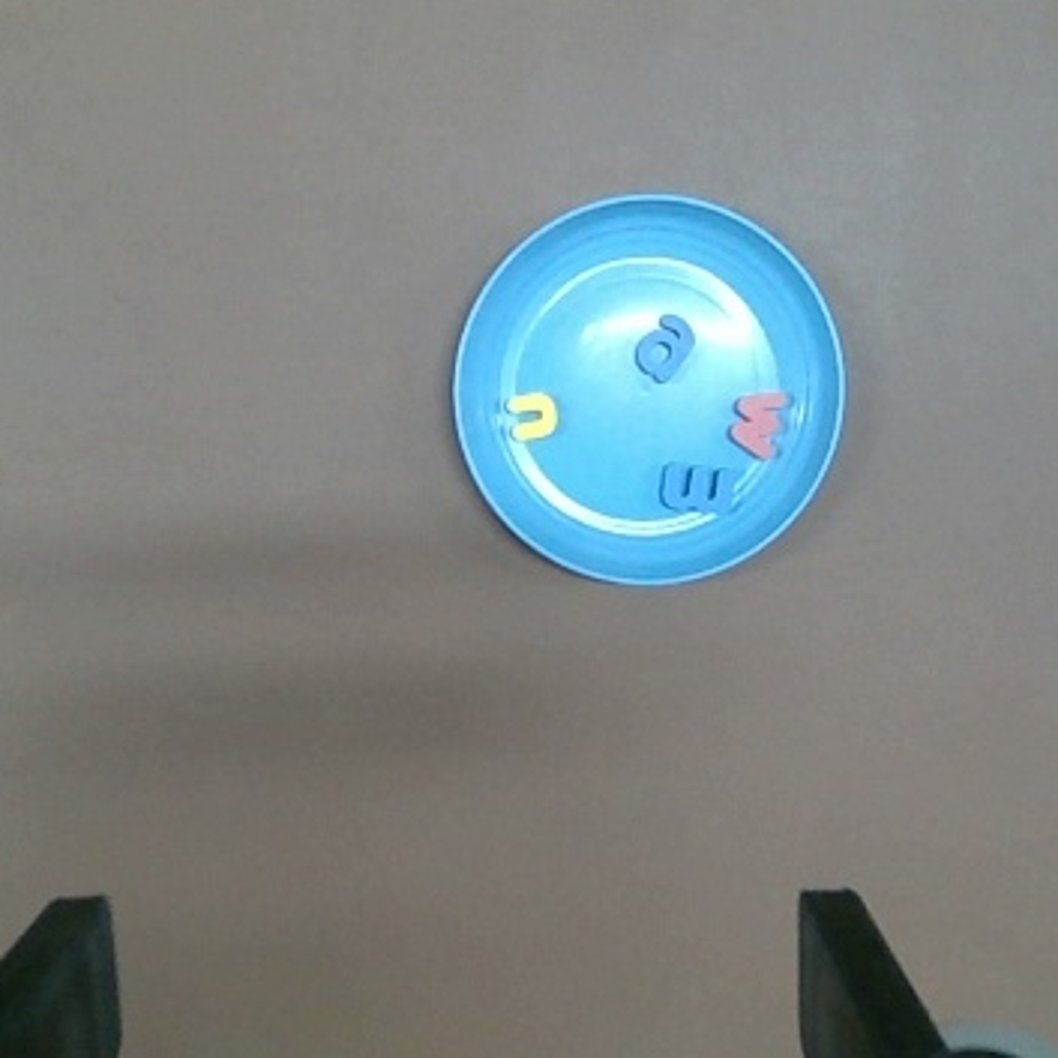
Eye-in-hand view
[request] Measure the width of the blue plate @ (654, 385) from the image. (Unit: centimeters) Leave out the unit.
[reply] 19.8
[request] How far is the blue plate @ (654, 385) from me, looking through this camera? (Unit: centimeters) Leave out the unit.
[reply] 60.4
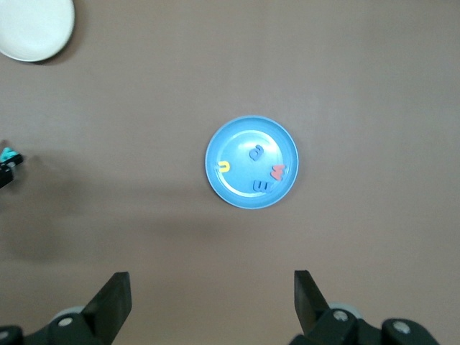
[request] How far is the blue plate @ (251, 163) from me, looking through this camera? (Unit: centimeters) Leave out the unit.
[reply] 60.8
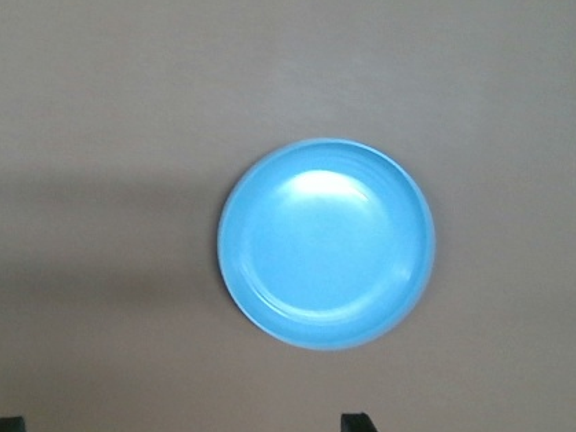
[request] How far is the sky blue plate @ (325, 235) from me, looking through this camera? (Unit: centimeters) Leave out the unit.
[reply] 50.9
